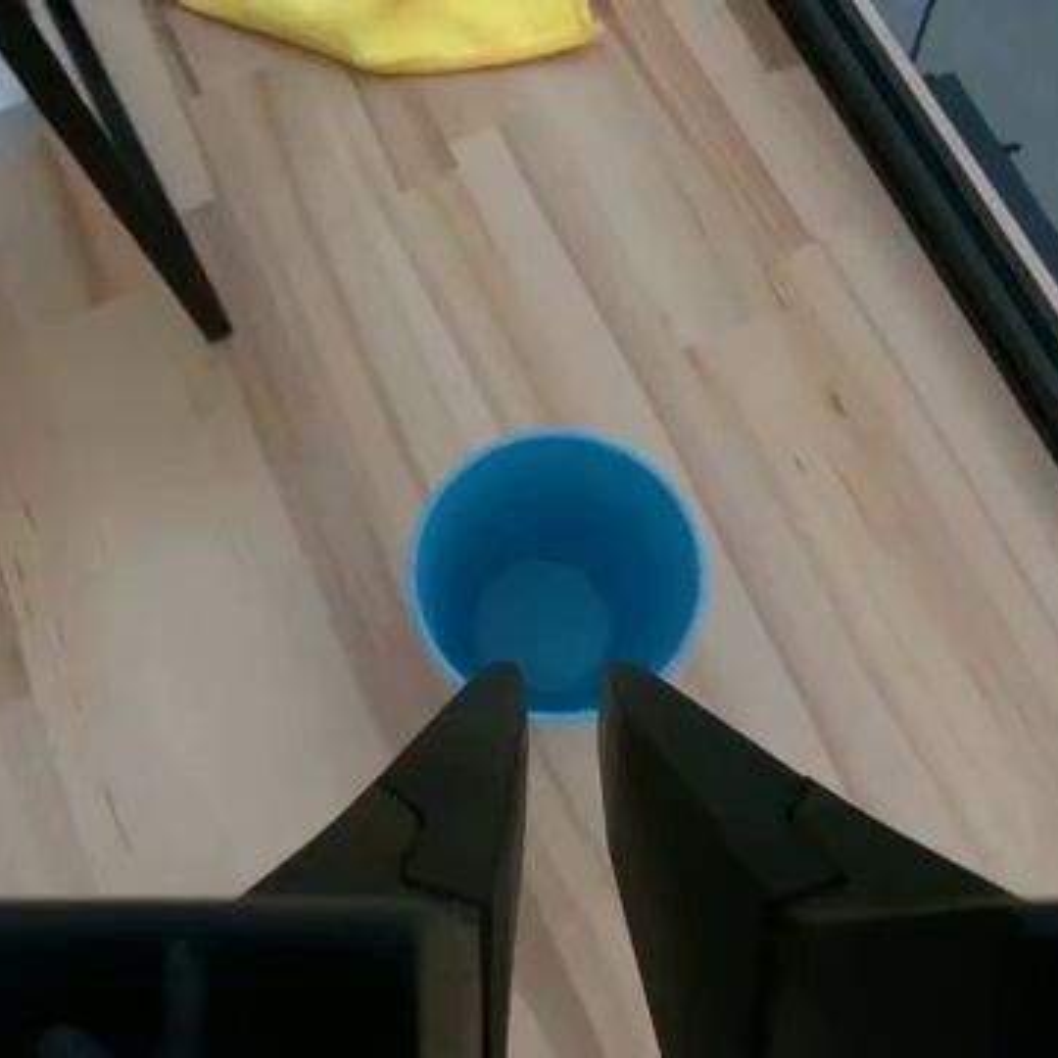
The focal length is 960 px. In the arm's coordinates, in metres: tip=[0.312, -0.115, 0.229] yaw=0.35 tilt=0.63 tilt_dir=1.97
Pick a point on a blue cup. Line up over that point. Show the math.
Blue cup: at (559, 556)
Where the gripper would land: (534, 763)
Error right in the picture ≈ 0.010 m
Error up in the picture ≈ 0.073 m
Picture right, in the arm's axes = (cos(yaw), sin(yaw)) = (cos(0.35), sin(0.35)) = (0.939, 0.343)
Picture up, in the arm's axes = (-sin(yaw), cos(yaw)) = (-0.343, 0.939)
Move = error right · picture right + error up · picture up = 0.010 · (0.939, 0.343) + 0.073 · (-0.343, 0.939) = (-0.016, 0.072) m
New position = tip + move = (0.312, -0.115) + (-0.016, 0.072) = (0.296, -0.043) m
Distance to move = √((-0.016)² + 0.072²) = 0.074 m
Lined up before the move (within 0.02 m)? 0.074 ≥ 0.02, so no
